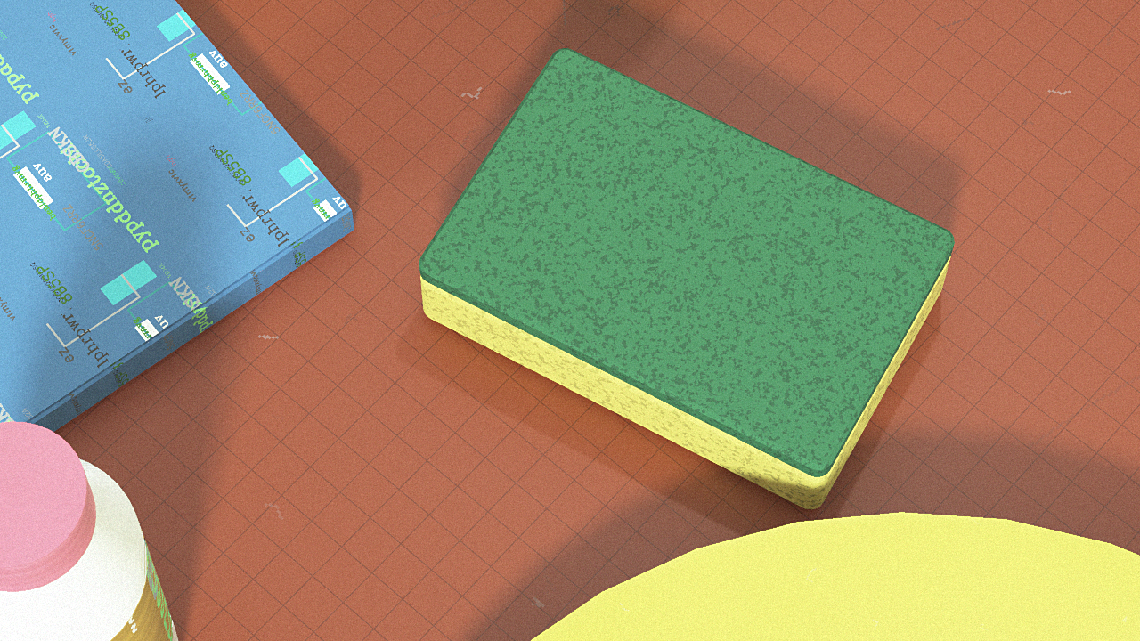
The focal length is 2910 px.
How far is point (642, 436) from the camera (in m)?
0.66
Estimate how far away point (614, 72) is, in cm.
67.6
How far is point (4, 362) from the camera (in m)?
0.66
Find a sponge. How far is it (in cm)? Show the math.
Position in the image: (686, 276)
Opposite edges: (478, 167), (893, 377)
Apparent span = sqrt((893 - 478)^2 + (377 - 167)^2) = 465 px
Real span: about 10.6 cm
Depth = focal length * real span / apparent span = 2910 * 10.6 / 465 = 66.3 cm
